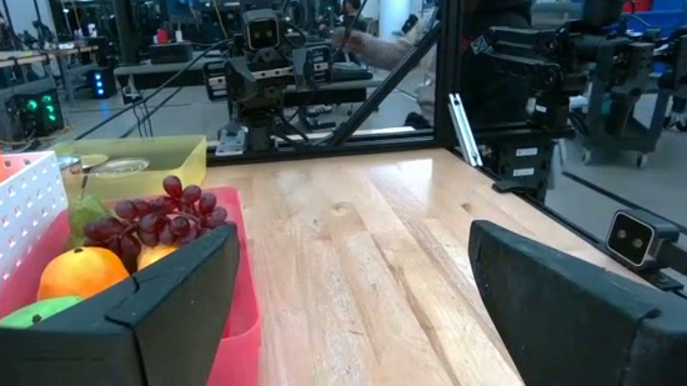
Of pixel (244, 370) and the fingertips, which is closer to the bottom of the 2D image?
pixel (244, 370)

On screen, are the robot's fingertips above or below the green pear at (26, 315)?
above

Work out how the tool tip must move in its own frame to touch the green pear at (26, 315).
left: 19.6 cm, then down: 12.3 cm, then forward: 11.2 cm

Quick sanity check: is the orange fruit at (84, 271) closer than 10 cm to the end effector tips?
no

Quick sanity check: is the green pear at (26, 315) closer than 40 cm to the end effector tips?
yes

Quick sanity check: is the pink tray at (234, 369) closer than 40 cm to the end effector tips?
yes

